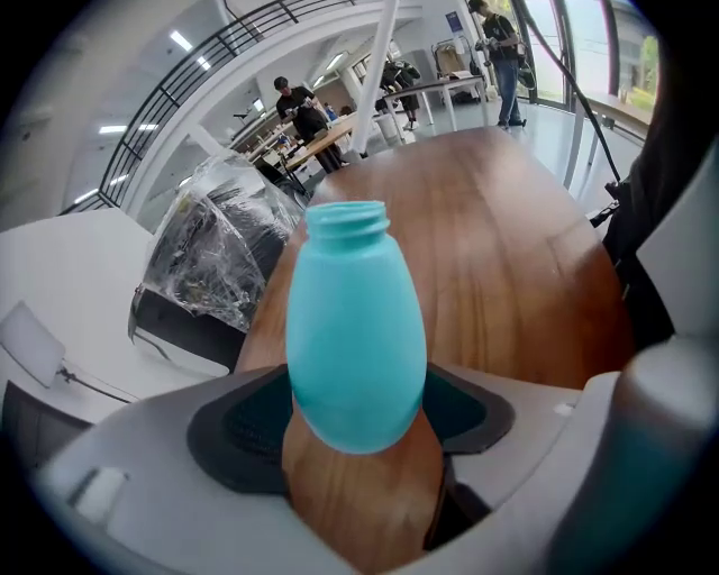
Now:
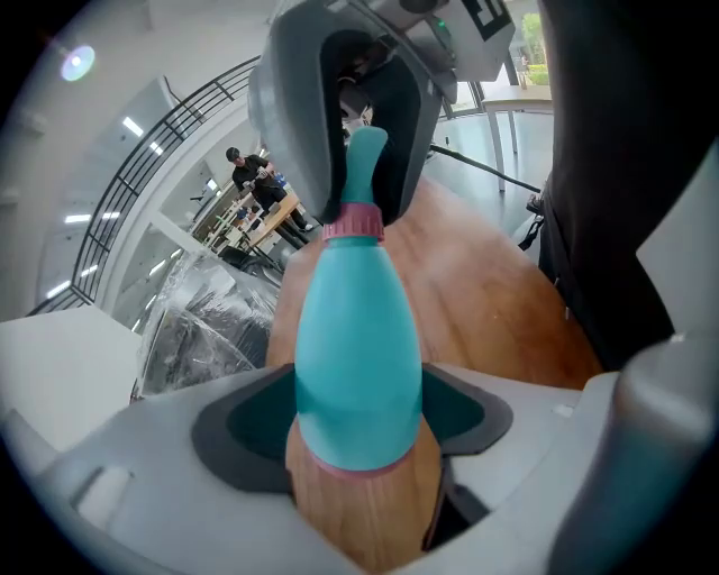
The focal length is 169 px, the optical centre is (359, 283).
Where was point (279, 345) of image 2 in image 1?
[294, 251]
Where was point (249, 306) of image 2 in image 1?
[273, 213]
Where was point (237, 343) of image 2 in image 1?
[252, 246]
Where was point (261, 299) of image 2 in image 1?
[286, 211]
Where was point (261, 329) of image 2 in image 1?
[278, 240]
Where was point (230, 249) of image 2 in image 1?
[266, 166]
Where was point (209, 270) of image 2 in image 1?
[240, 168]
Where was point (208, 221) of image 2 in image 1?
[248, 141]
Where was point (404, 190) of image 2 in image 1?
moved
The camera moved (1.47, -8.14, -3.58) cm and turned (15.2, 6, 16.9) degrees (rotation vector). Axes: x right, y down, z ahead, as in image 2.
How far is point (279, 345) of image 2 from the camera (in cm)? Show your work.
Same point in image 1: (294, 251)
Lens distortion: too large to triangulate
Estimated depth ≈ 39.1 cm
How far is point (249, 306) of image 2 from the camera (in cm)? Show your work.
Same point in image 1: (273, 213)
Lens distortion: too large to triangulate
Estimated depth ≈ 55.7 cm
